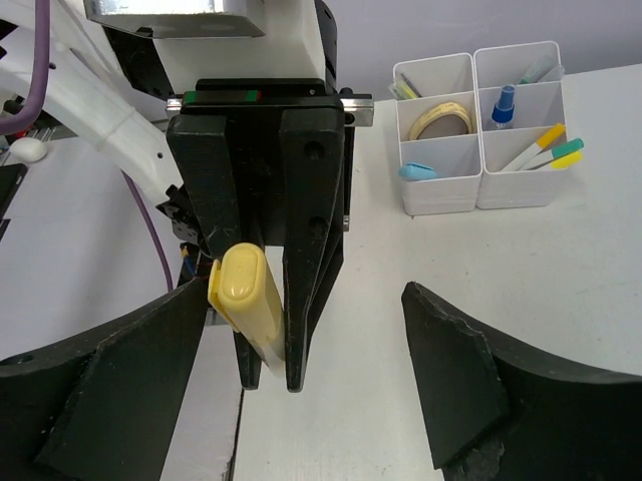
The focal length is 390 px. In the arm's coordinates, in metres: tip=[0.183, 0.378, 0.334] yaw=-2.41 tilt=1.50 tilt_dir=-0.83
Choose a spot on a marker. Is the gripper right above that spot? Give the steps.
Marker: at (244, 296)
Where the gripper would land: (370, 435)
Error right in the picture ≈ -0.011 m
Error up in the picture ≈ -0.017 m, after correcting for the viewing angle (in raw pixels, the point is above the landing spot)
Picture right, in the arm's axes = (cos(yaw), sin(yaw)) = (cos(-2.41), sin(-2.41)) = (-0.744, -0.668)
Picture up, in the arm's axes = (-sin(yaw), cos(yaw)) = (0.668, -0.744)
Move = error right * picture right + error up * picture up = -0.011 * (-0.744, -0.668) + (-0.017) * (0.668, -0.744) = (-0.003, 0.020) m
New position = tip + move = (0.183, 0.378) + (-0.003, 0.020) = (0.180, 0.398) m
Distance to move = sqrt((-0.003)^2 + 0.020^2) = 0.02022 m
Lined up (within 0.02 m)? 0.02022 >= 0.02, so no
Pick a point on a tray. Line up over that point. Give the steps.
Tray: at (441, 195)
Where the gripper would land: (370, 435)
Error right in the picture ≈ 0.112 m
Error up in the picture ≈ 0.262 m
Picture right, in the arm's axes = (cos(yaw), sin(yaw)) = (cos(-2.41), sin(-2.41)) = (-0.744, -0.668)
Picture up, in the arm's axes = (-sin(yaw), cos(yaw)) = (0.668, -0.744)
Move = error right * picture right + error up * picture up = 0.112 * (-0.744, -0.668) + 0.262 * (0.668, -0.744) = (0.092, -0.270) m
New position = tip + move = (0.183, 0.378) + (0.092, -0.270) = (0.275, 0.108) m
Distance to move = sqrt(0.092^2 + (-0.270)^2) = 0.285 m
Lined up before moving (within 0.02 m)? 0.285 >= 0.02, so no
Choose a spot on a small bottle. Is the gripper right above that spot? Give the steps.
Small bottle: at (502, 105)
Where the gripper would land: (370, 435)
Error right in the picture ≈ 0.183 m
Error up in the picture ≈ 0.316 m
Picture right, in the arm's axes = (cos(yaw), sin(yaw)) = (cos(-2.41), sin(-2.41)) = (-0.744, -0.668)
Picture up, in the arm's axes = (-sin(yaw), cos(yaw)) = (0.668, -0.744)
Move = error right * picture right + error up * picture up = 0.183 * (-0.744, -0.668) + 0.316 * (0.668, -0.744) = (0.075, -0.357) m
New position = tip + move = (0.183, 0.378) + (0.075, -0.357) = (0.258, 0.021) m
Distance to move = sqrt(0.075^2 + (-0.357)^2) = 0.365 m
Lined up (within 0.02 m)? 0.365 >= 0.02, so no
